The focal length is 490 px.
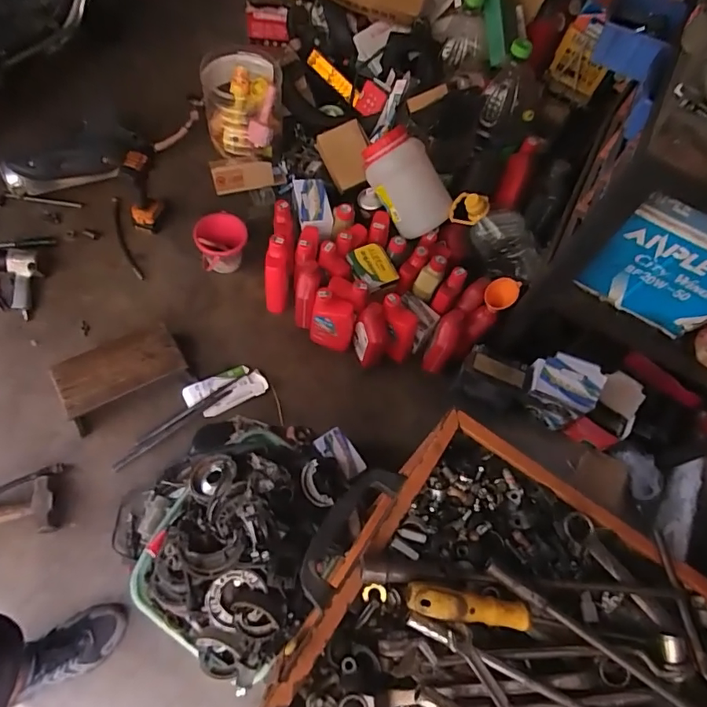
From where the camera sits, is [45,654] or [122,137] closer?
[45,654]

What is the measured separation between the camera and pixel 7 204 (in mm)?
1651

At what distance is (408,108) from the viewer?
1.485 metres

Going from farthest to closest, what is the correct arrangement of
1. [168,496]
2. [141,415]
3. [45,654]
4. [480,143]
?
[480,143]
[141,415]
[168,496]
[45,654]

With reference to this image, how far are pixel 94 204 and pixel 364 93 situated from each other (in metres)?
0.997

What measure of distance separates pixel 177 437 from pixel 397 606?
99.4 centimetres

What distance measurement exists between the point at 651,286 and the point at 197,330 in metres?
1.202

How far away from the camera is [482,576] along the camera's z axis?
1.533 ft

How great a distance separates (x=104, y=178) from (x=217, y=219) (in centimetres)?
45.5

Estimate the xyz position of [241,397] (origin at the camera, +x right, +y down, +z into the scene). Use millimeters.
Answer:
(-320, 127, 1397)

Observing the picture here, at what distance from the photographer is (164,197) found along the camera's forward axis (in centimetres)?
162.0

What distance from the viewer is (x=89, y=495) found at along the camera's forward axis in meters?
1.235

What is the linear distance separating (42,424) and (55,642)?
0.551 metres

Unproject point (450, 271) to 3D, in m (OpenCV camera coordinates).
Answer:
(0.282, -0.239, 1.421)

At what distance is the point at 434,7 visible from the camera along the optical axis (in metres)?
1.766

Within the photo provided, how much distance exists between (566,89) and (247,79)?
4.115 feet

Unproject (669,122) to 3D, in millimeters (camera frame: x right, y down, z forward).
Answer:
(503, -368, 778)

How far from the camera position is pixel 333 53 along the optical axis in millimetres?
1827

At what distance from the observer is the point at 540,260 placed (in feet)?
5.071

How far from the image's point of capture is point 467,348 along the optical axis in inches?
56.42

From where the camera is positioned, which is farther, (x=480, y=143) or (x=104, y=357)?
(x=480, y=143)

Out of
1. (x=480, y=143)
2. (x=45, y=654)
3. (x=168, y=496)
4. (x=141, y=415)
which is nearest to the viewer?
(x=45, y=654)

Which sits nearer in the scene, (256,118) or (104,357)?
(104,357)
